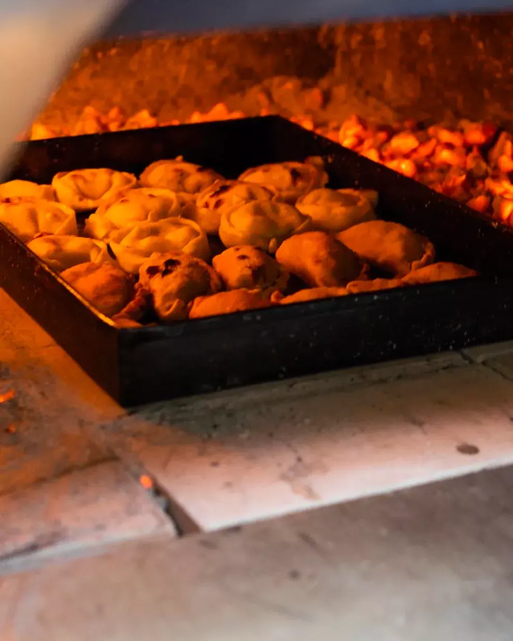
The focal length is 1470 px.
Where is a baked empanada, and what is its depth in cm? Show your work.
Pixel: (135, 212)
Edges: (85, 226), (181, 199)
Apparent size = sqrt((181 - 85)^2 + (226 - 199)^2) = 100 px
Actual size ≈ 9.5 cm
Distance = focal length * actual size / apparent size = 1470 * 9.5 / 100 = 139.7 cm
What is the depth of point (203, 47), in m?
1.814
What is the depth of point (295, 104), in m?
1.859
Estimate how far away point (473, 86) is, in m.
1.756
